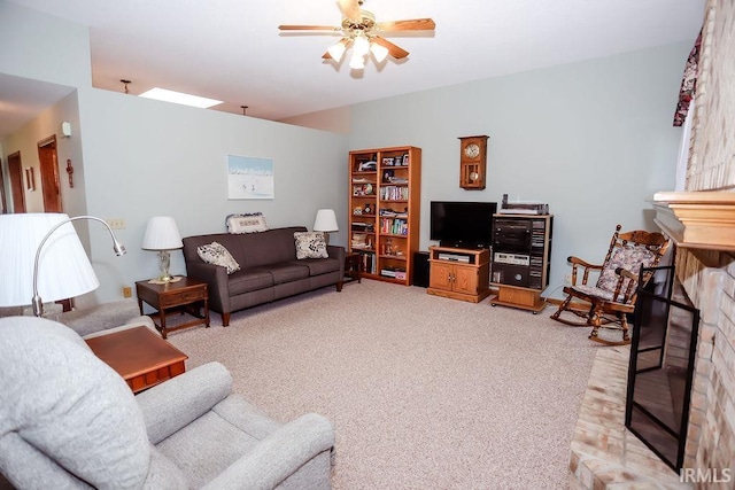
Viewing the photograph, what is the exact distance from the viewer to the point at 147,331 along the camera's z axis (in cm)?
222

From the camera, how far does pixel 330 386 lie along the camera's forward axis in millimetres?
2658

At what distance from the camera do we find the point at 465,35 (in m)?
3.54

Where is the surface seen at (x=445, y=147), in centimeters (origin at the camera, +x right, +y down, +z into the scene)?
(110, -138, 531)

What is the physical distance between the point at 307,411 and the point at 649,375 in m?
1.99

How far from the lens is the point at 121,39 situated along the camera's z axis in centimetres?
367

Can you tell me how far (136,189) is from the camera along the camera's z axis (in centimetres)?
401

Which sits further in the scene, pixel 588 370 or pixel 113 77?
pixel 113 77

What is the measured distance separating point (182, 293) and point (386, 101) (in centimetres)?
405

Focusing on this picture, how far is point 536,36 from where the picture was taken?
3555 mm

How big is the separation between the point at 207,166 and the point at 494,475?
434cm

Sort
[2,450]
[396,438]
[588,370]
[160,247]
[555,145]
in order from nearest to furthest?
[2,450] → [396,438] → [588,370] → [160,247] → [555,145]

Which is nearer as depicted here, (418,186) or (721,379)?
(721,379)

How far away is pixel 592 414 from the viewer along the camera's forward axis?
1911mm

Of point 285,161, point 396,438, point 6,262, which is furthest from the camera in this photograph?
point 285,161

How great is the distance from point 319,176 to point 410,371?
392 centimetres

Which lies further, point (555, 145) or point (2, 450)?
point (555, 145)

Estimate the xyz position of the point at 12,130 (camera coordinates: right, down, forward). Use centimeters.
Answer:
(-554, -179, 584)

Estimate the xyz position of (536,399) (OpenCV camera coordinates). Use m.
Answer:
(1.12, 1.02, 2.47)

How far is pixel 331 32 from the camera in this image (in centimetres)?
313

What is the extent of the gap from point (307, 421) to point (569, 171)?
427 centimetres

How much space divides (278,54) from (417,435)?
3.87 metres

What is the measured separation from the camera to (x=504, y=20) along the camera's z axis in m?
3.22
